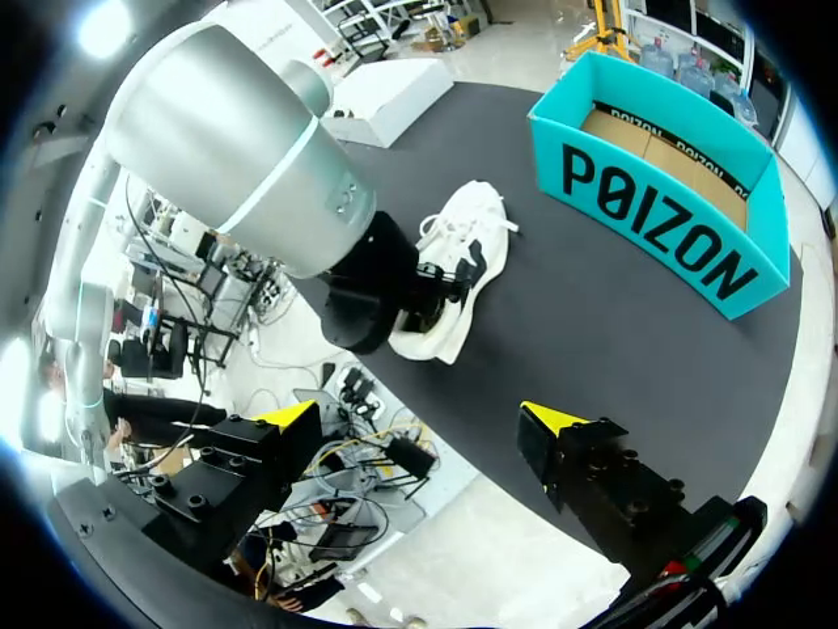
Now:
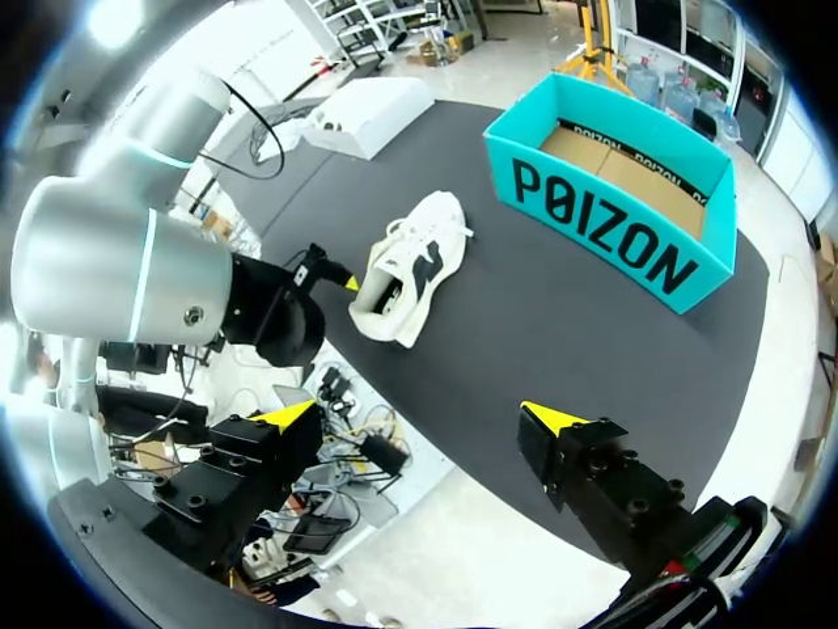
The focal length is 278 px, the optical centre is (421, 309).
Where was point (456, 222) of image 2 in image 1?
[496, 215]
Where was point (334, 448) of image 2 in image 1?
[359, 452]
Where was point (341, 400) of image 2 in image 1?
[364, 402]
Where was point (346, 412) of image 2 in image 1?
[370, 414]
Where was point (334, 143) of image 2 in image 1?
[345, 131]
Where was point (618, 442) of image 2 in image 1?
on the gripper
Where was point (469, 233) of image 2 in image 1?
[512, 228]
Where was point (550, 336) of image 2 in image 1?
[606, 347]
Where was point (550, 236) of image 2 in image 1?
[601, 233]
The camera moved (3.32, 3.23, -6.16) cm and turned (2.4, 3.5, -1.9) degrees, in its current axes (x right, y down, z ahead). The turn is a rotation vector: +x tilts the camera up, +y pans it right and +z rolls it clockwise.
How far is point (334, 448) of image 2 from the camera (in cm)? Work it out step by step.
Match in image 1: (359, 452)
Lens distortion: too large to triangulate
Estimated depth ≈ 107.8 cm
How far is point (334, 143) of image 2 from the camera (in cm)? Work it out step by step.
Match in image 1: (345, 131)
Lens distortion: too large to triangulate
Estimated depth ≈ 69.2 cm
